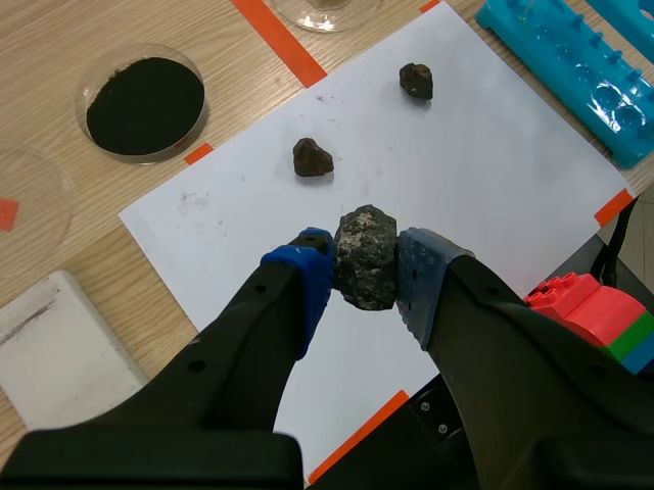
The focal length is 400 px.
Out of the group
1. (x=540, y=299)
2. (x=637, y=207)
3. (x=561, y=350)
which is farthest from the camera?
(x=637, y=207)

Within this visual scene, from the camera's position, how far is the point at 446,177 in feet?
0.915

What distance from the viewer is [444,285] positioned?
109mm

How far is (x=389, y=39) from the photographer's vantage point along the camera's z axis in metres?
0.305

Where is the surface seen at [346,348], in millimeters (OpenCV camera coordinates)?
(10, 59, 248)

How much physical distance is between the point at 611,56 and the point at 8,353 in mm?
444

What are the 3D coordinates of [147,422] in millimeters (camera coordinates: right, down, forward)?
(-30, 28, 65)

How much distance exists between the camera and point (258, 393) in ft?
0.300

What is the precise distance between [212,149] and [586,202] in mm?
263

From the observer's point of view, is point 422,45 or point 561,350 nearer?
point 561,350

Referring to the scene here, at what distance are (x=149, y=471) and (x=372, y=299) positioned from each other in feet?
0.305

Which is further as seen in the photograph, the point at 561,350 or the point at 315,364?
the point at 315,364

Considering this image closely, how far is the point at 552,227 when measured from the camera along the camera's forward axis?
27.3 cm

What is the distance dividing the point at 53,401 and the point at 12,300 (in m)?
0.065

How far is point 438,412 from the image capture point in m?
0.242

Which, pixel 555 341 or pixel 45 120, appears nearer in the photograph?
pixel 555 341

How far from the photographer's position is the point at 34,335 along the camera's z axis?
0.228m

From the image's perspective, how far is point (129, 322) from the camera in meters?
0.246

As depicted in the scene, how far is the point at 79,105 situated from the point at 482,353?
307 millimetres

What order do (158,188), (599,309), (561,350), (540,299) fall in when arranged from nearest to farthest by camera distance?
1. (561,350)
2. (599,309)
3. (540,299)
4. (158,188)

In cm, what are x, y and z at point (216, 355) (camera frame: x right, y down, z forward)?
(-2.3, 2.1, 7.9)

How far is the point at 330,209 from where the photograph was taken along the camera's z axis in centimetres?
26.9

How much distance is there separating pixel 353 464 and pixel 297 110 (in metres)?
0.235
